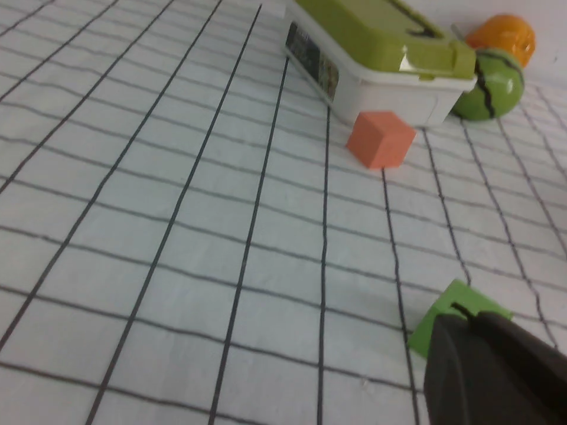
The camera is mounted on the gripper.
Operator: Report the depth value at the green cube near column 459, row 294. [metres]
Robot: 0.295 m.
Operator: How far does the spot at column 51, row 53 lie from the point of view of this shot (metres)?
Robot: 0.457 m.
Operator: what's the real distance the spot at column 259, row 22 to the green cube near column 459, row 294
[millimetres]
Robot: 489 mm.
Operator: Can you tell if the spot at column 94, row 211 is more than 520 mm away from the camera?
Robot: No.
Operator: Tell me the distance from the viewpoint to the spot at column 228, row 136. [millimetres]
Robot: 429 mm.
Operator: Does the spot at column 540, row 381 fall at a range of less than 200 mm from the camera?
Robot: Yes.
